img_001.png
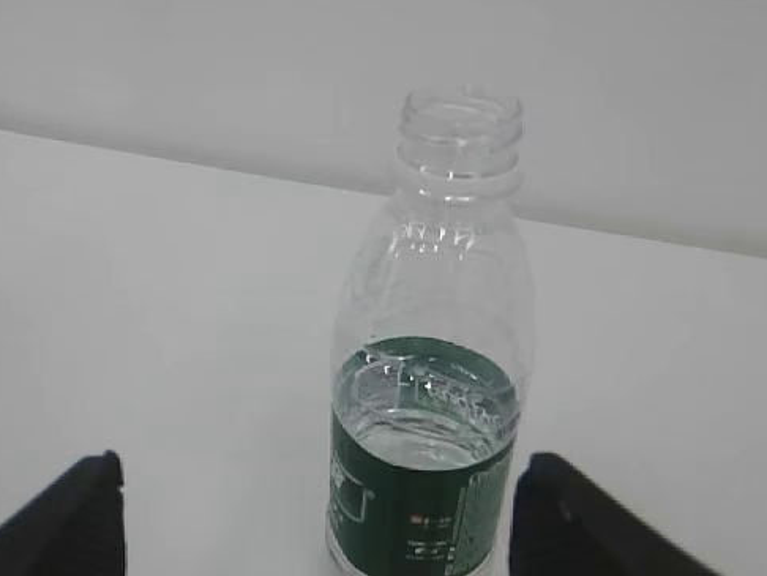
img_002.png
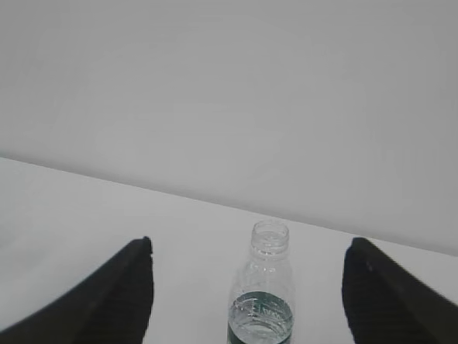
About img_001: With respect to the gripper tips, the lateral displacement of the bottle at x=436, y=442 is 3.5cm to the right.
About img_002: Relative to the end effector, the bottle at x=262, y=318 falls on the right.
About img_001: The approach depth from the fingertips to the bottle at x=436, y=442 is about 8.1cm.
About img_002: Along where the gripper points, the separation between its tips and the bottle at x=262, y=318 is 13.5cm.
